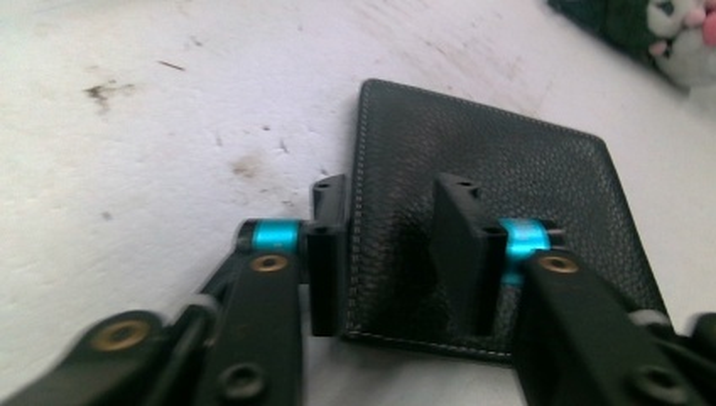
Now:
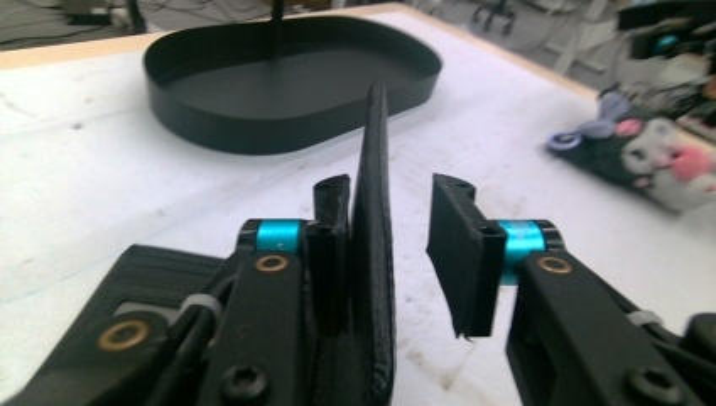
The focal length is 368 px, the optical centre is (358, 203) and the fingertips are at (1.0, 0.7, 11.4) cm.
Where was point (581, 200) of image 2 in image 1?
[586, 67]
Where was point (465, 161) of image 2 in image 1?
[445, 2]
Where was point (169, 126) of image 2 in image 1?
out of view
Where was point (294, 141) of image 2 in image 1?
out of view
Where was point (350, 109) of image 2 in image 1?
out of view
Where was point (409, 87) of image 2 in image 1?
out of view
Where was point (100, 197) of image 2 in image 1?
out of view
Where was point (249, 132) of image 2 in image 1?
out of view
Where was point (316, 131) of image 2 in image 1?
out of view
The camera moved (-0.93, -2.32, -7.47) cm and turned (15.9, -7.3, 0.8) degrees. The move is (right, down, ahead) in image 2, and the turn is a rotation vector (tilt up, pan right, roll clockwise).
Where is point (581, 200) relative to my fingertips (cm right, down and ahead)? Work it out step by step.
Same point in image 1: (586, 67)
Lens distortion: small
Corrected for the turn = (586, 67) rotated by (-15.9, 7.3, -0.8) degrees = (638, 164)
Shift in x = 638 − 581 = 57 px
Pixels from centre = 638 − 358 = 280 px
Depth = (focal length × move right − pixels from centre × move ahead) ÷ shift = (368 × (-0.93) − 280 × (-7.47)) ÷ 57 = (-342.24 − (-2091.6)) ÷ 57 = 1749.36 ÷ 57 = 30.7 cm
Right of the camera ≈ 18.8 cm
Down from the camera ≈ -0.2 cm
Offset = (right, down, depth) − fingertips = (18.8, -0.2, 30.7) − (1.0, 0.7, 11.4) = (17.8, -0.9, 19.3) cm
Between the fingers? no
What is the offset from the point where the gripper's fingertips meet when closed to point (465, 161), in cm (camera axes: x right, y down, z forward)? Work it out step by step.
Same point in image 1: (445, 2)
Lens distortion: small
Corrected for the turn = (445, 2) rotated by (-15.9, 7.3, -0.8) degrees = (483, 114)
Shift in y = 114 − 161 = -47 px
Pixels from centre = 114 − 203 = -89 px
Depth = (focal length × move down − pixels from centre × move ahead) ÷ shift = (368 × (-2.32) − (-89) × (-7.47)) ÷ (-47) = (-853.76 − 664.83) ÷ (-47) = -1518.59 ÷ (-47) = 32.3 cm
Right of the camera = (x − centre x) × depth ÷ focal length = (465 − 358) × 32.3 ÷ 368 = 9.4 cm
Down from the camera = (y − centre y) × depth ÷ focal length = (161 − 203) × 32.3 ÷ 368 = -3.7 cm
Offset = (right, down, depth) − fingertips = (9.4, -3.7, 32.3) − (1.0, 0.7, 11.4) = (8.4, -4.4, 20.9) cm
Between the fingers? no
